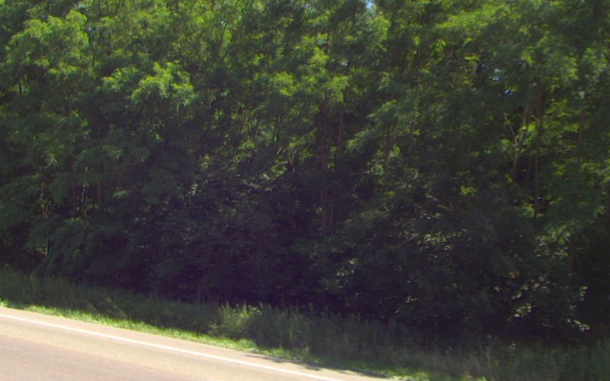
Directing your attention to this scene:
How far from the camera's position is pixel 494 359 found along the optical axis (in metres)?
18.9

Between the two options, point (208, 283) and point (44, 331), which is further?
point (208, 283)

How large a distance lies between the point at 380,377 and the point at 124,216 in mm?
14773

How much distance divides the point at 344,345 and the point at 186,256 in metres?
8.26

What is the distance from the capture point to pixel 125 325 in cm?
1908

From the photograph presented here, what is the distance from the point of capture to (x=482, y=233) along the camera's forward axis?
18808 mm

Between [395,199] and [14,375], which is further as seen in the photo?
[395,199]

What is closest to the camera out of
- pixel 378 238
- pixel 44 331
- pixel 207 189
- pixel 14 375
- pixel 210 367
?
pixel 14 375

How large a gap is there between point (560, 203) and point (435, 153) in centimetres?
341

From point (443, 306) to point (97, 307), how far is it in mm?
11207

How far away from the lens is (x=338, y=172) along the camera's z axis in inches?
1033

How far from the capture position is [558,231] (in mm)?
20859

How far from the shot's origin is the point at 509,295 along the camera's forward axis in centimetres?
2193

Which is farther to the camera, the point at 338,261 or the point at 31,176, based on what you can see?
the point at 31,176

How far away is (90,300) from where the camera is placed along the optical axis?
2276 centimetres

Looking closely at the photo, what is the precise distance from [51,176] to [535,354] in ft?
69.7

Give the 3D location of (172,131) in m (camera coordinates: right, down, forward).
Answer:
(-4.68, -1.99, 24.13)

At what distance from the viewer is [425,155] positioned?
20.1 m

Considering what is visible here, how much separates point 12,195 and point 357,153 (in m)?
14.6

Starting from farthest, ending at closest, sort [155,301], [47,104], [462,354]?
[47,104] > [155,301] > [462,354]

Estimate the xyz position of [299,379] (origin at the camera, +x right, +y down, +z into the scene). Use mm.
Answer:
(-105, 3454, 12874)

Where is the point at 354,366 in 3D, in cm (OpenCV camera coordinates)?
(118, 412, 1663)

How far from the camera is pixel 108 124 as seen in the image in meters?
27.4
